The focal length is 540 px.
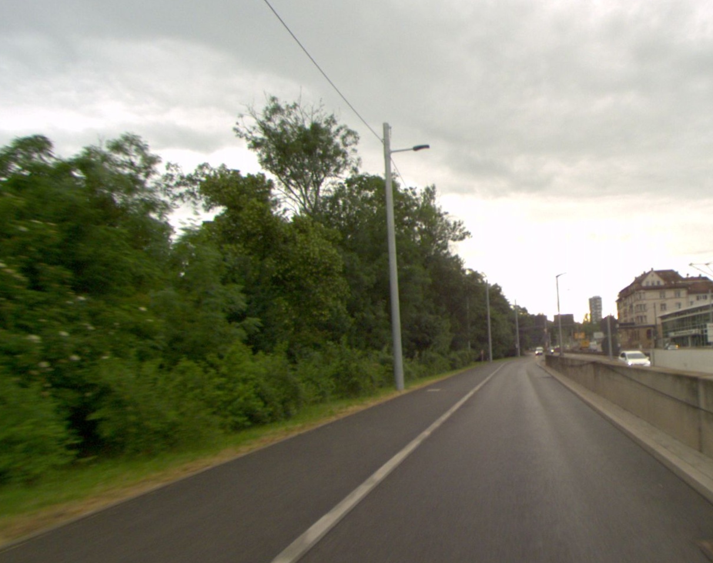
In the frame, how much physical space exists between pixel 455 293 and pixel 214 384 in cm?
5540

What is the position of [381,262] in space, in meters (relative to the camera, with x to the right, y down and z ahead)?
(2.22, -1.30, 38.76)

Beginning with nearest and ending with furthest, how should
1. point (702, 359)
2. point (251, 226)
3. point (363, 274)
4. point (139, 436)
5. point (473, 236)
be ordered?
1. point (139, 436)
2. point (251, 226)
3. point (702, 359)
4. point (363, 274)
5. point (473, 236)

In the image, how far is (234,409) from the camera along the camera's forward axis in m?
12.3

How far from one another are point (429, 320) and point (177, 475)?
35.4 metres

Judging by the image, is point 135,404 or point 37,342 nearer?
point 135,404

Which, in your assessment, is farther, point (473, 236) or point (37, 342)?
point (473, 236)

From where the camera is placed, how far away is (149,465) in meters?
10.1

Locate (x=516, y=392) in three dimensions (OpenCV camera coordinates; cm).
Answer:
(593, 404, 1885)

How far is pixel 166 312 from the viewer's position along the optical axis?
50.9ft

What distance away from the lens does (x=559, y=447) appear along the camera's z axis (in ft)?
26.9

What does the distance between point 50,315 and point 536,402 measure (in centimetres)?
1168

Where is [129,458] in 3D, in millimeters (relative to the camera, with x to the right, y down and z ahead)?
(-3881, 3288, 11135)

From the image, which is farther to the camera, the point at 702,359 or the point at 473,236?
the point at 473,236

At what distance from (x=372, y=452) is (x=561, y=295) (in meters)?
23.3

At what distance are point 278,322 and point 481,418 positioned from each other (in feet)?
41.4

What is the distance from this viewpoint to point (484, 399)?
17.2m

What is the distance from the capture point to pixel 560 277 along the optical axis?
96.0 feet

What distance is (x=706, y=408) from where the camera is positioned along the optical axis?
532 centimetres

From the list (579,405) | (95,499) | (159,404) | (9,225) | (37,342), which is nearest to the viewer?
(95,499)

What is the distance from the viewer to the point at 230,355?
1547 cm

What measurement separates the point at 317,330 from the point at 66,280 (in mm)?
16454

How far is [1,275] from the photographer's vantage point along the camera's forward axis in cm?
1097
